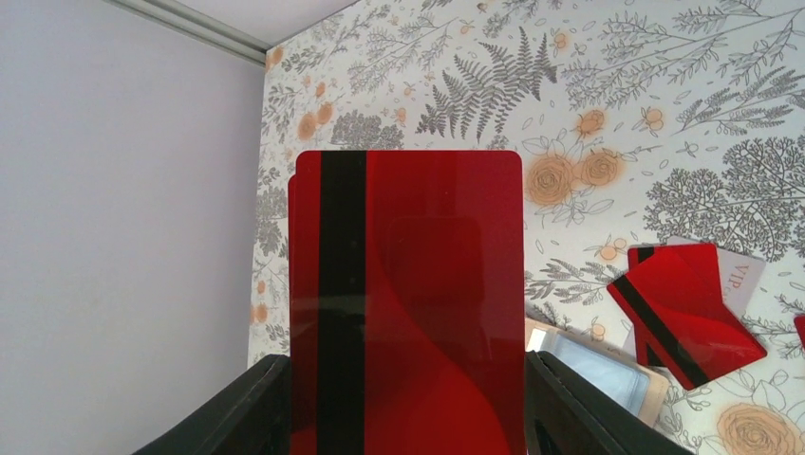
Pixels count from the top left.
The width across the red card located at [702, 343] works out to 5.5 cm.
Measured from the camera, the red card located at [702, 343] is 27.0 cm away.
